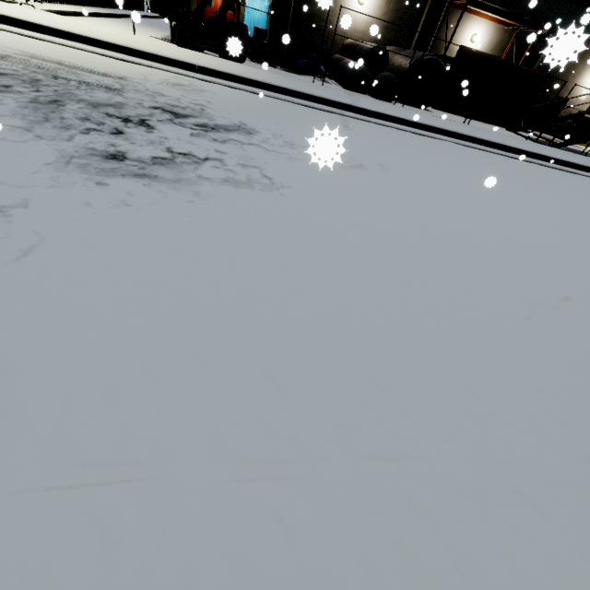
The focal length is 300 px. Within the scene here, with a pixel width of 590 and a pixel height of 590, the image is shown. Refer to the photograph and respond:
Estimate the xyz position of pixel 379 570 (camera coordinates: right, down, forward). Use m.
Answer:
(0.33, 1.06, 1.14)

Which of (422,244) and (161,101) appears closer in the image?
(422,244)

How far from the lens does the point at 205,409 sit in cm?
144

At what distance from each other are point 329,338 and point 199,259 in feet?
3.81

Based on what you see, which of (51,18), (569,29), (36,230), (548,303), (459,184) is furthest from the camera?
(51,18)

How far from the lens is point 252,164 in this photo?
13.1 ft

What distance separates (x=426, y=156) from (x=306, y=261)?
610 cm

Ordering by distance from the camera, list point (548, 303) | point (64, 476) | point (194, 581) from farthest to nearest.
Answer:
point (548, 303)
point (64, 476)
point (194, 581)

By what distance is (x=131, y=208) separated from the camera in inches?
101

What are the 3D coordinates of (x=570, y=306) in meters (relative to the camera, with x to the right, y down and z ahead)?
(2.85, 0.12, 3.05)

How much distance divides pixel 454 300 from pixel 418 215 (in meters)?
1.75

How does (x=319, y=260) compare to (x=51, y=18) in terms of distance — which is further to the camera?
(x=51, y=18)

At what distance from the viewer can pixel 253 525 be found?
3.79ft

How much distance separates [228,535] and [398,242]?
9.69ft

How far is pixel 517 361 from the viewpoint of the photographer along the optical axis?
2.22 m

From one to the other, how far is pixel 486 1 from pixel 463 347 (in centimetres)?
2147

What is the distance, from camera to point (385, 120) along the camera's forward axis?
9.03 meters

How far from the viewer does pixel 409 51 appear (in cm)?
1399

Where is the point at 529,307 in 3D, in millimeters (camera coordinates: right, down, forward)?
(2274, 121, 2859)

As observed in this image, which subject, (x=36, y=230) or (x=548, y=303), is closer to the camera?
(x=36, y=230)

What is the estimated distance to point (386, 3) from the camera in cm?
1559

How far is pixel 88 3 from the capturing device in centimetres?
1290

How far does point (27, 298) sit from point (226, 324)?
3.67ft
